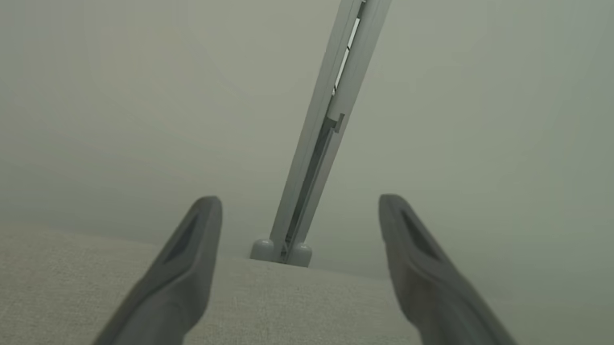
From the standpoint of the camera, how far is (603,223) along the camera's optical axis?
818mm

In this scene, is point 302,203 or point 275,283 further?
point 302,203

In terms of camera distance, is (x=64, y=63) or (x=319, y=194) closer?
(x=64, y=63)

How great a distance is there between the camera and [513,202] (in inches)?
30.51

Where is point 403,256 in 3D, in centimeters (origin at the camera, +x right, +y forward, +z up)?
(2.0, 8.2, -1.8)

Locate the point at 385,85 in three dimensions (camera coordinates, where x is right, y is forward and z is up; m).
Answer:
(0.132, 0.662, 0.147)

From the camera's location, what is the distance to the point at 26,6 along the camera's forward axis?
0.54 meters

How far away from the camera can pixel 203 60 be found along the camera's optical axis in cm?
60.0

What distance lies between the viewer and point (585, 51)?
2.217 feet

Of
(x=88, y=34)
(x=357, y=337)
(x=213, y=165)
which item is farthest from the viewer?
(x=213, y=165)

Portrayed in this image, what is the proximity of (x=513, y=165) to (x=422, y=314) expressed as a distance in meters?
0.76

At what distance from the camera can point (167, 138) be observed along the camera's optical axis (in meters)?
0.64

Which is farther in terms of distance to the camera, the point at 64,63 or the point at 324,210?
the point at 324,210

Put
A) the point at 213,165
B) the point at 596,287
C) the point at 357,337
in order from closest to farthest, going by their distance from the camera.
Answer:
1. the point at 357,337
2. the point at 213,165
3. the point at 596,287

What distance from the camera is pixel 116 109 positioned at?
609 mm

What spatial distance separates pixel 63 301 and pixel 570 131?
829 millimetres

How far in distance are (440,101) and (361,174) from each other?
18.6 cm

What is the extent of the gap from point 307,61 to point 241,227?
316mm

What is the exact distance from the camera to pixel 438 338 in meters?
0.07

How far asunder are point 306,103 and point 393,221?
572mm

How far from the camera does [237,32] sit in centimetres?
59.3

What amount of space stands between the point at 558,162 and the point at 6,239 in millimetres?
865

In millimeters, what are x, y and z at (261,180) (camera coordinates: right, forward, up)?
(-79, 688, -13)
